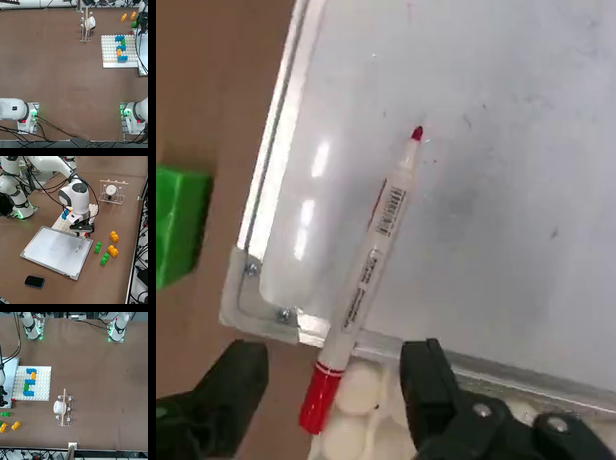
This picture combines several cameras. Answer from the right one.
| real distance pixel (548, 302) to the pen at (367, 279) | 10.4cm |
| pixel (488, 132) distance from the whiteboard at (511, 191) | 3.4cm |
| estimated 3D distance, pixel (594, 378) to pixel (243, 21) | 28.5cm |
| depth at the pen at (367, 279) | 18.5cm |
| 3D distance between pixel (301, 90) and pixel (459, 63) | 8.2cm |
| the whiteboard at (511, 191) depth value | 20.3cm |
